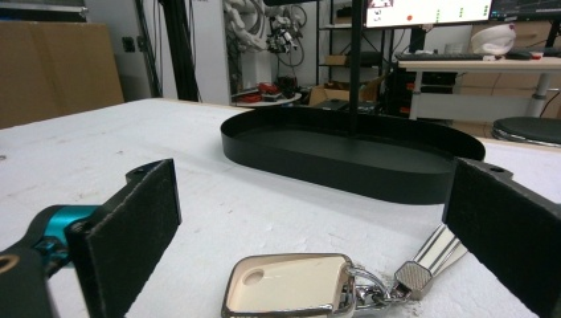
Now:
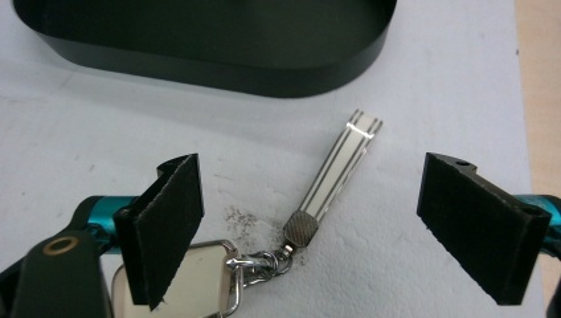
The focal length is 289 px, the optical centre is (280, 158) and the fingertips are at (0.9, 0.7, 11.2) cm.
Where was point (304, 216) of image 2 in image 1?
[416, 266]
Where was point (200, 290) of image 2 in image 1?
[317, 285]
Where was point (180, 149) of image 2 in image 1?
[302, 214]
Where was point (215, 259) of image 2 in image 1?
[333, 264]
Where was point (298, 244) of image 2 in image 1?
[412, 286]
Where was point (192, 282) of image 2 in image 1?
[309, 278]
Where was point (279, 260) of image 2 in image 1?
[391, 296]
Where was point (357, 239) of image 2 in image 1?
[478, 308]
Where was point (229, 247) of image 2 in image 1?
[346, 258]
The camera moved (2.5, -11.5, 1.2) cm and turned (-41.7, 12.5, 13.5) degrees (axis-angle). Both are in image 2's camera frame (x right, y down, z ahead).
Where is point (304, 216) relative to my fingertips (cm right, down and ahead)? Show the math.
Match in image 1: (416, 266)
Lens distortion: small
With the camera's turn undone = (416, 266) rotated by (41.7, -12.5, -13.5) degrees = (342, 20)
Parallax in y = 20 - 216 = -196 px
Pixels from centre = 20 - 158 = -138 px
Depth = (focal length * move down - pixels from centre * move ahead) / parallax = (289 * (-11.5) - (-138) * 1.2) / (-196) = (-3323.5 - (-165.6)) / (-196) = -3157.9 / (-196) = 16.1 cm
Right of the camera = (x - centre x) * depth / focal length = (304 - 280) * 16.1 / 289 = 1.3 cm
Down from the camera = (y - centre y) * depth / focal length = (216 - 158) * 16.1 / 289 = 3.2 cm
Offset = (right, down, depth) - fingertips = (1.3, 3.2, 16.1) - (0.9, 0.7, 11.2) = (0.4, 2.5, 4.9) cm
Between the fingers? no
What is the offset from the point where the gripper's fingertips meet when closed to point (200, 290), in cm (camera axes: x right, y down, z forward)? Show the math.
Match in image 1: (317, 285)
Lens distortion: small
With the camera's turn undone = (317, 285) rotated by (41.7, -12.5, -13.5) degrees = (253, 61)
Parallax in y = 61 - 290 = -229 px
Pixels from centre = 61 - 158 = -97 px
Depth = (focal length * move down - pixels from centre * move ahead) / parallax = (289 * (-11.5) - (-97) * 1.2) / (-229) = (-3323.5 - (-116.4)) / (-229) = -3207.1 / (-229) = 14.0 cm
Right of the camera = (x - centre x) * depth / focal length = (200 - 280) * 14.0 / 289 = -3.9 cm
Down from the camera = (y - centre y) * depth / focal length = (290 - 158) * 14.0 / 289 = 6.4 cm
Offset = (right, down, depth) - fingertips = (-3.9, 6.4, 14.0) - (0.9, 0.7, 11.2) = (-4.8, 5.7, 2.8) cm
Between the fingers? no
